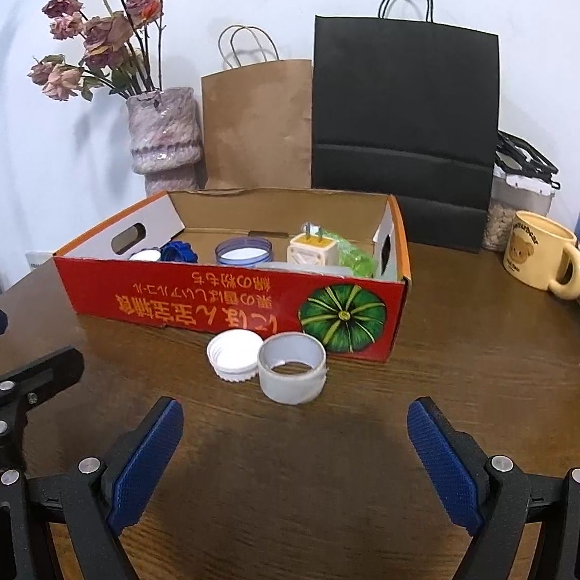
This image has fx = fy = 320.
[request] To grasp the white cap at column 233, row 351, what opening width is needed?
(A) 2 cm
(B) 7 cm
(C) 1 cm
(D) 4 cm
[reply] (D)
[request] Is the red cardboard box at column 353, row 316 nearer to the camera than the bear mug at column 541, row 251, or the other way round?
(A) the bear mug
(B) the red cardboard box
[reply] (B)
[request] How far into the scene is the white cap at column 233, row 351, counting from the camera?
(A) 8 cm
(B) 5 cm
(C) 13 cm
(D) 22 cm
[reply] (D)
